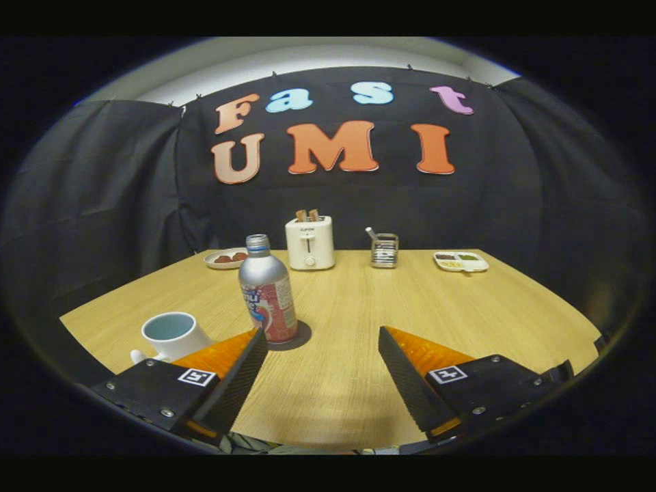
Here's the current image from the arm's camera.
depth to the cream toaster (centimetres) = 60.8
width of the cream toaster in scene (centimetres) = 13.2
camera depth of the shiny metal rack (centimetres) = 63.1
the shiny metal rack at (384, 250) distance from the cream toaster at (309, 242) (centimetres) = 22.2
